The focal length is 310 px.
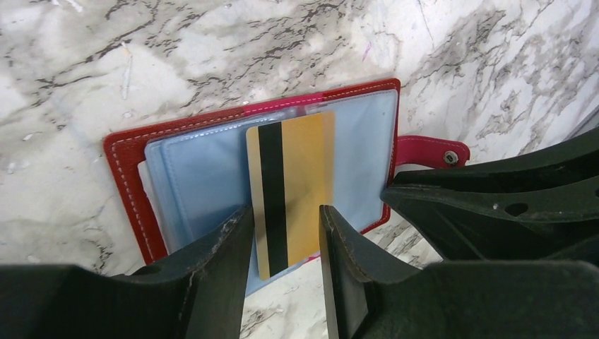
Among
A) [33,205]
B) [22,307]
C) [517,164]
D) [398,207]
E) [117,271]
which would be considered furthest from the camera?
[398,207]

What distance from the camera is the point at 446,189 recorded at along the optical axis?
177 mm

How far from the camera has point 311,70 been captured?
15.7 centimetres

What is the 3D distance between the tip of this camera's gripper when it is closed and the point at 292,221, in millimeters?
20

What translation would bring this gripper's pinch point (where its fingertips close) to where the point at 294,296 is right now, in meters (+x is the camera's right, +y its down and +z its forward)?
(0.002, 0.063, 0.053)

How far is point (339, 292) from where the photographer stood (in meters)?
0.080

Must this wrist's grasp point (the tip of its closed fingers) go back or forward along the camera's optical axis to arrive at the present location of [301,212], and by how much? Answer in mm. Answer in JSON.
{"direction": "forward", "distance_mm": 21}

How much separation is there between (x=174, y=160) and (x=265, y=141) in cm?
4.1

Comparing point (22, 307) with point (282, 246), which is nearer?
point (22, 307)

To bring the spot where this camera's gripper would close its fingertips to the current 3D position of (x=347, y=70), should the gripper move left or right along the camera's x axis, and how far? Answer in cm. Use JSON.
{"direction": "right", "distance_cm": 3.2}

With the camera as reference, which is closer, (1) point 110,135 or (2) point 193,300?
(2) point 193,300

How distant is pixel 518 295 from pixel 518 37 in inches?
12.26

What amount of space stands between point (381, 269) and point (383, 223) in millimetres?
160

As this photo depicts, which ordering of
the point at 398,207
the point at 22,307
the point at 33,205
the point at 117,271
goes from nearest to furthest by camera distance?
the point at 22,307
the point at 33,205
the point at 117,271
the point at 398,207

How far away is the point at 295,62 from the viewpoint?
0.492 feet

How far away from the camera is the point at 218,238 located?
3.87 inches

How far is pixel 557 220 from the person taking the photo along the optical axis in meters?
0.128

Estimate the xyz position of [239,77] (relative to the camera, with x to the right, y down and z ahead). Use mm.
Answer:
(-28, -43, 137)

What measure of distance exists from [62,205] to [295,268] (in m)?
0.125

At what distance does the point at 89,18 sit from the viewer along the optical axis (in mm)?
102

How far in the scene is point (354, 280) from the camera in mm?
62

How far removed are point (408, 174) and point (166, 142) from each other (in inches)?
5.95

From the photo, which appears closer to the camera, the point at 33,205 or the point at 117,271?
the point at 33,205

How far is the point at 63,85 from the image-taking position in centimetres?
10.4

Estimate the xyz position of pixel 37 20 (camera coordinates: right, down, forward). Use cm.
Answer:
(-8.3, -4.8, 9.5)

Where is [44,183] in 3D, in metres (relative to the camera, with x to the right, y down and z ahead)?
(-0.093, 0.004, 0.109)

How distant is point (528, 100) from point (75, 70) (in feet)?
1.223
